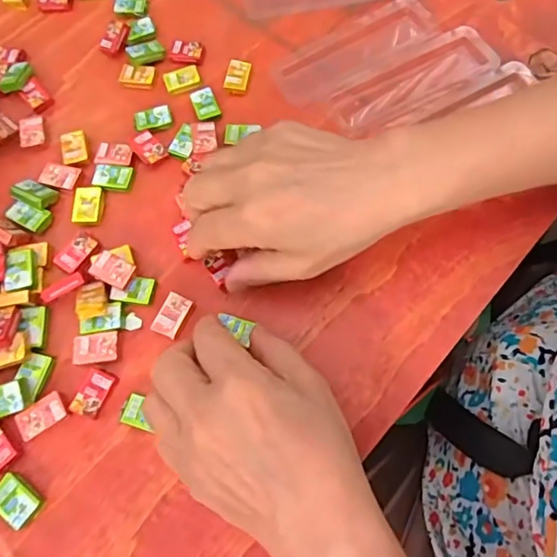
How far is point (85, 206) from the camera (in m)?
0.35
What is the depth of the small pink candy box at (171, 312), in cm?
32.2
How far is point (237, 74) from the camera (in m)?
0.39
